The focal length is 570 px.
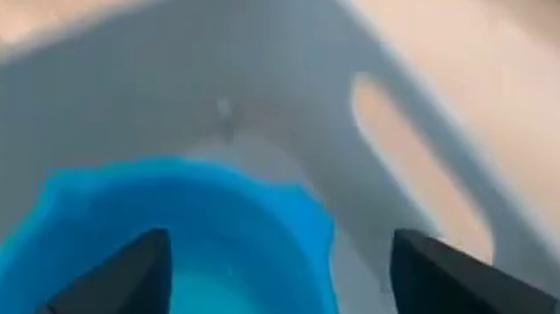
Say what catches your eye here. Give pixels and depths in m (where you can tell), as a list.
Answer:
- basket (259, 40): 0.173 m
- teal cup (180, 302)

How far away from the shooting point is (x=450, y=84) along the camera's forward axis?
0.782 ft

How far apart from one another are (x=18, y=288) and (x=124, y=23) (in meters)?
0.07

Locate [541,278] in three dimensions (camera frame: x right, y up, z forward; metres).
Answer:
(0.056, -0.026, 0.124)

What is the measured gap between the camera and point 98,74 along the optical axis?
15.4 cm

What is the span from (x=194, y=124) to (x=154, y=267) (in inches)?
4.57

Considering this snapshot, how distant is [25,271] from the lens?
129 mm

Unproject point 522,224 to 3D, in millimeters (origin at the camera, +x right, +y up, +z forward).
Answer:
(51, -14, 124)

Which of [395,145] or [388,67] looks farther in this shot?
[395,145]

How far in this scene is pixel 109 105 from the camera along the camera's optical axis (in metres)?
0.17

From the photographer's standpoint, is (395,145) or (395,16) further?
(395,16)

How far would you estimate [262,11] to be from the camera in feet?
0.53

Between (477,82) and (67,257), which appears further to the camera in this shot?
(477,82)

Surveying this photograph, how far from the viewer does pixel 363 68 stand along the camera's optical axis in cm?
15.2

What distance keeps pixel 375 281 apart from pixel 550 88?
0.381ft

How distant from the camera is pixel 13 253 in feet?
0.42

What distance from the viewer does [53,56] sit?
0.460 feet

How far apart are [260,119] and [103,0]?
3.98 inches
